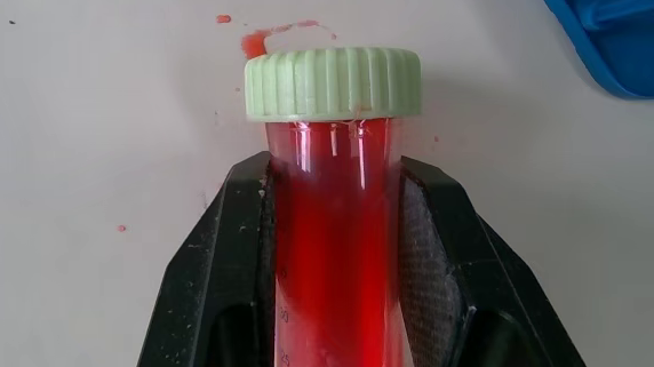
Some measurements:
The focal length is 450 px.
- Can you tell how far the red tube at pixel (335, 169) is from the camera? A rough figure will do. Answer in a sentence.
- The camera is separated from the red tube at pixel (335, 169) by 87 mm.
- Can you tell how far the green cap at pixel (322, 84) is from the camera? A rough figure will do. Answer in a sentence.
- The camera is separated from the green cap at pixel (322, 84) by 85 mm.
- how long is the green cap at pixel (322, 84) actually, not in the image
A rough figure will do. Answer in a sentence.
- At its longest, the green cap at pixel (322, 84) measures roughly 38 mm.
